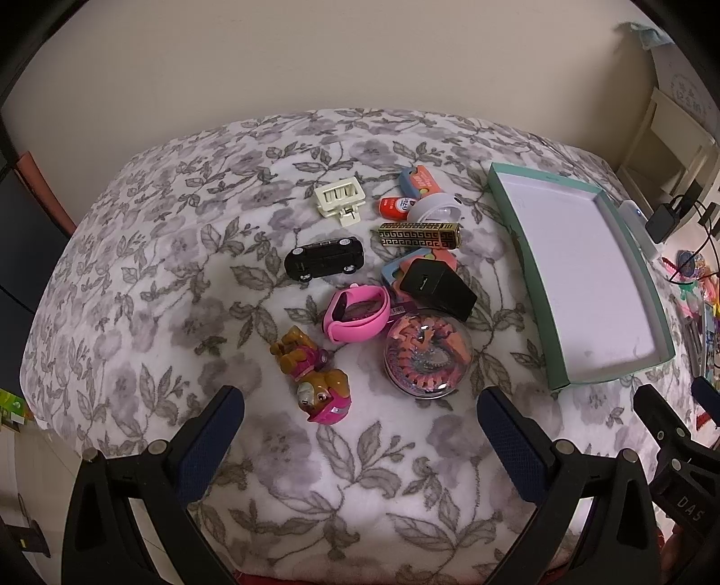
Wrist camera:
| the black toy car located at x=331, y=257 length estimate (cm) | 7.4 |
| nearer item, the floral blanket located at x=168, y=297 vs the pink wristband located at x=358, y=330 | pink wristband |
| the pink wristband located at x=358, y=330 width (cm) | 4.9 |
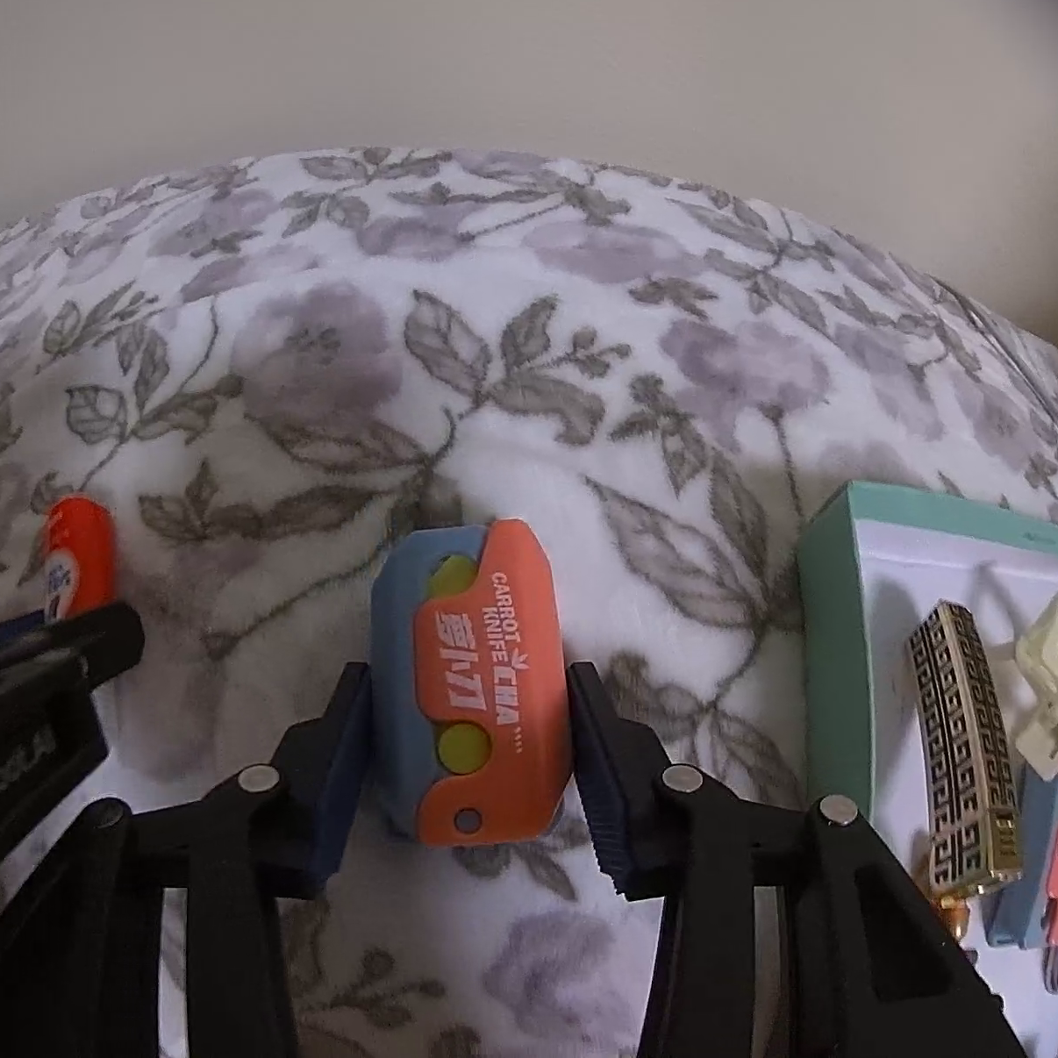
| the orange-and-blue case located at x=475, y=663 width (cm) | 3.9 |
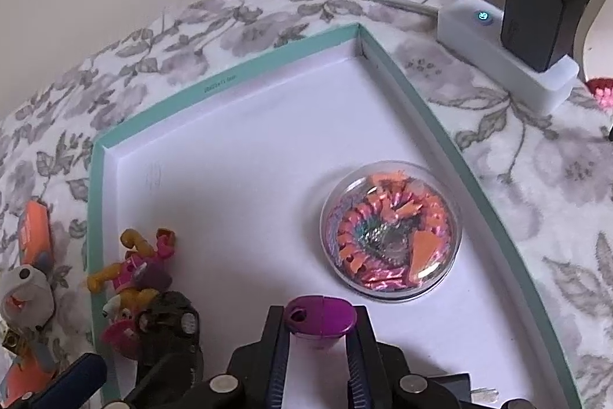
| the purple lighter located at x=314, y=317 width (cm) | 1.5 |
